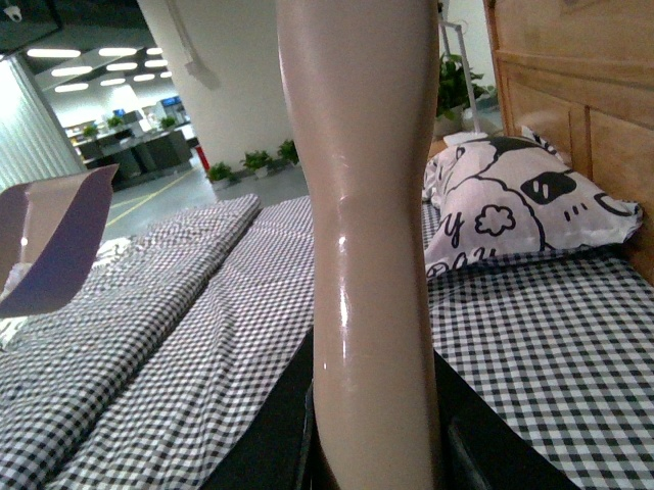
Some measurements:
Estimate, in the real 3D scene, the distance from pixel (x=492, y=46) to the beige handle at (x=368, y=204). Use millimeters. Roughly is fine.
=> 1346
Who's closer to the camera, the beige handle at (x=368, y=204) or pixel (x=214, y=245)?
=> beige handle at (x=368, y=204)
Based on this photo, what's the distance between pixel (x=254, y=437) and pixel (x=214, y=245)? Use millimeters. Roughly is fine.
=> 1342
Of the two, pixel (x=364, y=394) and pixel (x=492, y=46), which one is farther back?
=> pixel (x=492, y=46)
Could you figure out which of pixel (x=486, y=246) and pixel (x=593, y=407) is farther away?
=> pixel (x=486, y=246)
